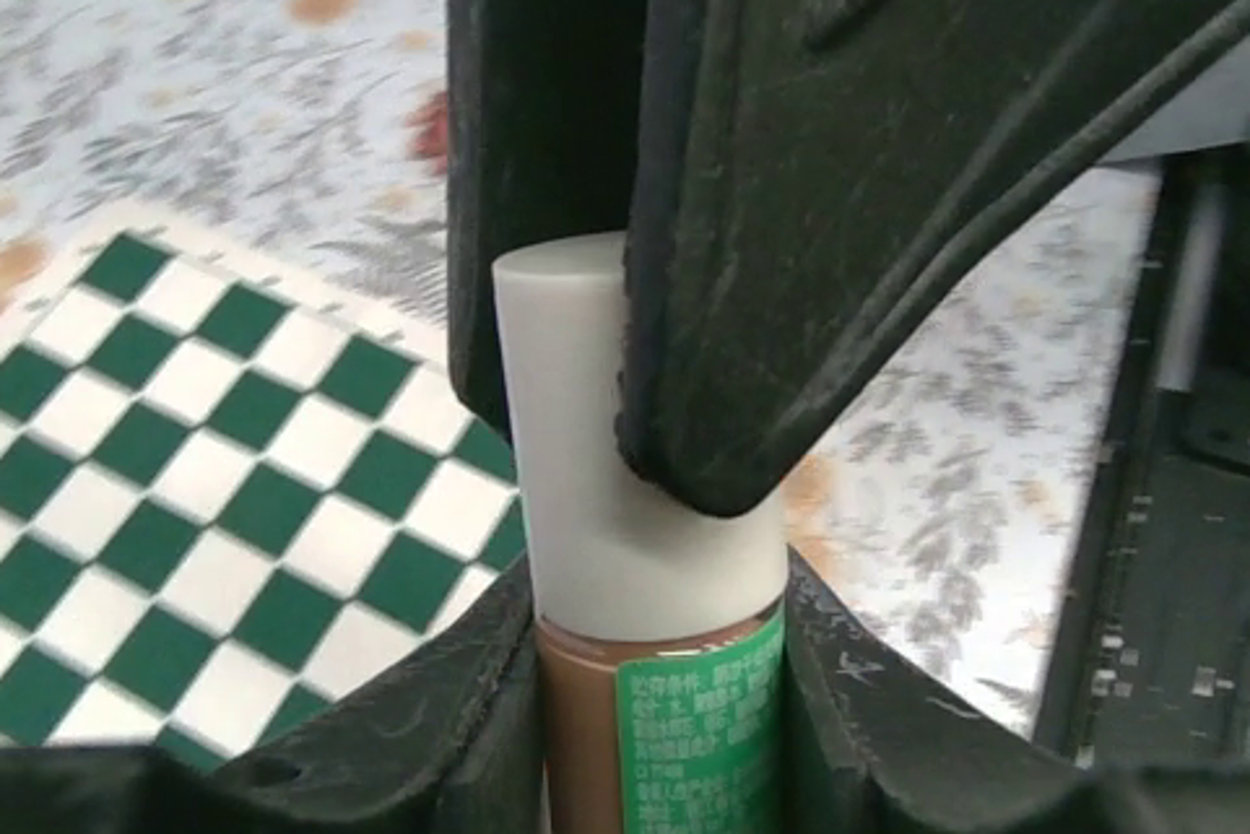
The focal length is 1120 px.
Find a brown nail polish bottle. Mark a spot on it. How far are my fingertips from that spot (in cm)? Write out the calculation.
Where the fingertips would meet: at (664, 565), depth ≈ 14.9 cm
Brown nail polish bottle: at (656, 580), depth ≈ 9.7 cm
Forward = object depth − fingertip depth = 9.7 − 14.9 = -5.2 cm
Right of the fingertips ≈ 0.0 cm
Down from the fingertips ≈ -0.5 cm
Straight-line distance = √(forward² + right² + down²) = √((-5.2)² + 0.0² + (-0.5)²) = 5.2 cm
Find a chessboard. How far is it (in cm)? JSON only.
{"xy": [183, 510], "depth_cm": 48.4}
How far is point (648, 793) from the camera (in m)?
0.104
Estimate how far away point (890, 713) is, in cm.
8.8
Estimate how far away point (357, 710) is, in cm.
8.9
